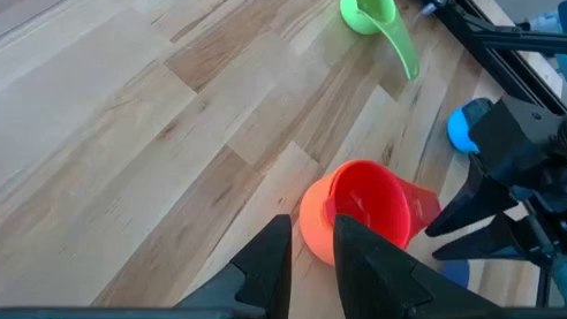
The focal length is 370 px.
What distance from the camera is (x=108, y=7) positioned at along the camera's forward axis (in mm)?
302

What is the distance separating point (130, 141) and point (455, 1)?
510 millimetres

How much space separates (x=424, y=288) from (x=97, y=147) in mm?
254

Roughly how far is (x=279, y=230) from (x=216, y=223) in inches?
7.97

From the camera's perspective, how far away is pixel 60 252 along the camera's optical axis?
23.0cm

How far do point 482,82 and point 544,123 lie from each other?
0.373 m

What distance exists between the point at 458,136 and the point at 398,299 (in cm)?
43.7

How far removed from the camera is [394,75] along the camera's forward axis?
456 millimetres

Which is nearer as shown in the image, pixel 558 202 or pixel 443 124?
pixel 558 202

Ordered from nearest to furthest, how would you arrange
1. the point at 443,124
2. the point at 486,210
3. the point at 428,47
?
the point at 486,210 → the point at 443,124 → the point at 428,47

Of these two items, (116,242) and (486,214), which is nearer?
(116,242)

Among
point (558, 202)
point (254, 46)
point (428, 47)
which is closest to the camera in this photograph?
point (558, 202)

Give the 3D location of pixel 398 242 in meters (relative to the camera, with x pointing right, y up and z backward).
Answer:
(0.093, -0.067, -0.300)

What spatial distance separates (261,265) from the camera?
0.072m

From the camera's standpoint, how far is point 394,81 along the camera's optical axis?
1.486 feet

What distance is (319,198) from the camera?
292 millimetres

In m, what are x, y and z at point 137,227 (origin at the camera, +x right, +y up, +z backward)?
(-0.101, -0.047, -0.257)

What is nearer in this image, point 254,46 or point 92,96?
point 92,96

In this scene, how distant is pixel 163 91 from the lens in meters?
0.301

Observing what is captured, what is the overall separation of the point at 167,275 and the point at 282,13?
11.28 inches

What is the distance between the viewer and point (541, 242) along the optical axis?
9.43 inches

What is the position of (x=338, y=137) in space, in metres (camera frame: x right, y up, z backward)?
(0.055, 0.022, -0.377)

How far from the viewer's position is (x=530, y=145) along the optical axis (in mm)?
210
